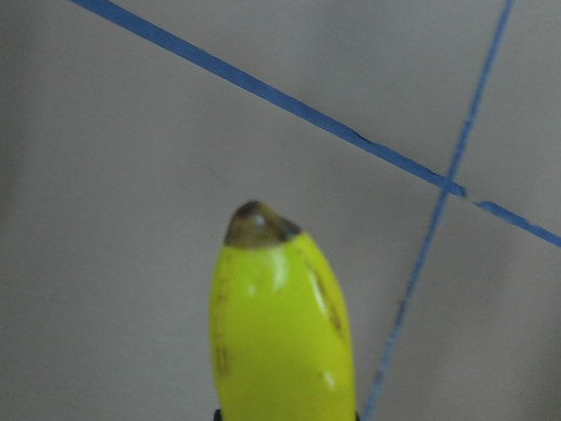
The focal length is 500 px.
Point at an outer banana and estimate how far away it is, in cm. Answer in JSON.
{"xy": [280, 337], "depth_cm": 11.9}
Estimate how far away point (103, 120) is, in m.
0.293
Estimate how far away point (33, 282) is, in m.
0.289
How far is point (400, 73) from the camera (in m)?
0.390
